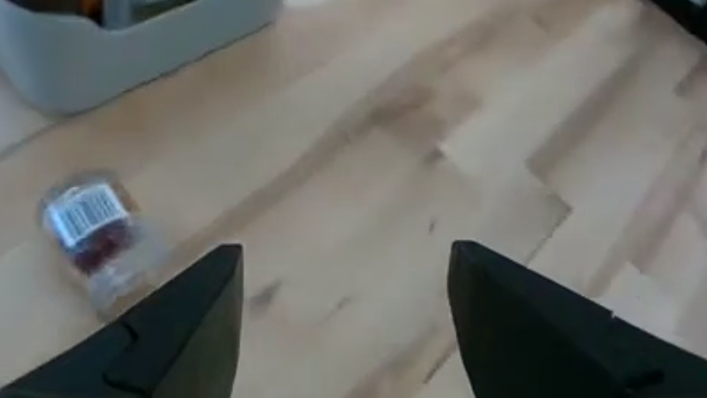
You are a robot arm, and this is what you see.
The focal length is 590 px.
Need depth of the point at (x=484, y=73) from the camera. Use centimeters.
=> 43.3 centimeters.
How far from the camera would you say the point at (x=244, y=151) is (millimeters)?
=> 330 millimeters.
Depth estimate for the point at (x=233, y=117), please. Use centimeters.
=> 33.8 centimeters.
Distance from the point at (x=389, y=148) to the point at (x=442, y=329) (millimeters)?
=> 114 millimeters.
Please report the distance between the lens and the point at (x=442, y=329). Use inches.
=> 12.6 inches.
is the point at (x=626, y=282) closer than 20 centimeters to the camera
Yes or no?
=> No.
